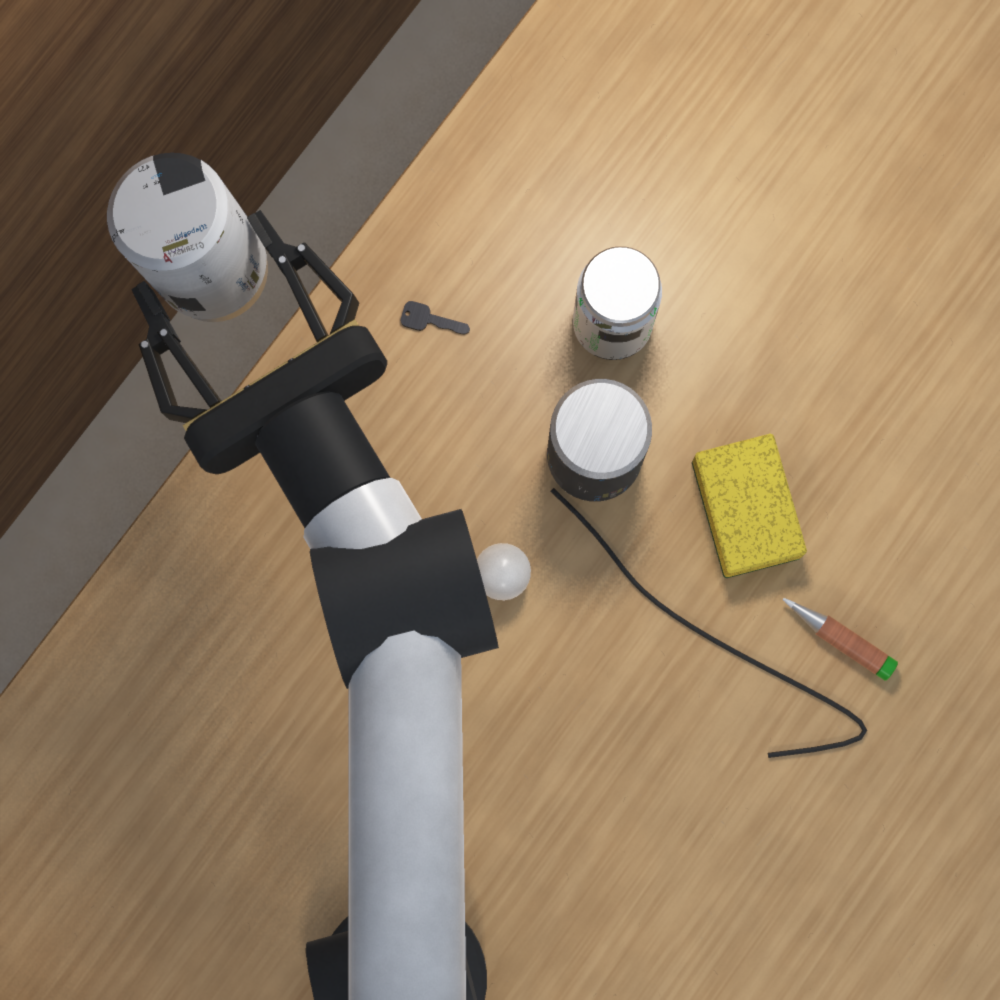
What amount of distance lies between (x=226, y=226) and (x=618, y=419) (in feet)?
1.07

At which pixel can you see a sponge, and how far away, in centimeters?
[748,505], 158.8 centimeters

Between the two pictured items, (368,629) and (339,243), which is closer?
(368,629)

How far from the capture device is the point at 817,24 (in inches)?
66.31

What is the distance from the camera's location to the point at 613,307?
1528 mm

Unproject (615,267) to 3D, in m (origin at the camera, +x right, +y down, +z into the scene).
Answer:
(0.084, -0.169, 1.533)

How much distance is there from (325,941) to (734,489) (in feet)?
1.50

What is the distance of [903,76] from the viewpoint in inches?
66.04

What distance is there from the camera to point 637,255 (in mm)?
1535

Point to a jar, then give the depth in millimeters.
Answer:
(616,303), 1529 millimeters

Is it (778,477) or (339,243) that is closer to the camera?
(778,477)

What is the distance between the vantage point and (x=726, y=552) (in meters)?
1.58

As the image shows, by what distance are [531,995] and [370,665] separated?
371 mm

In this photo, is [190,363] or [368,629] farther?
[190,363]

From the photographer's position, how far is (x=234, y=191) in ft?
7.24

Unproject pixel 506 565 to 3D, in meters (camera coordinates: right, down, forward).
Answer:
(0.005, 0.049, 1.570)

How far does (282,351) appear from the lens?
5.382 ft

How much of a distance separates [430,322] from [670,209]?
0.690ft

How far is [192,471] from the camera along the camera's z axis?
5.332 ft
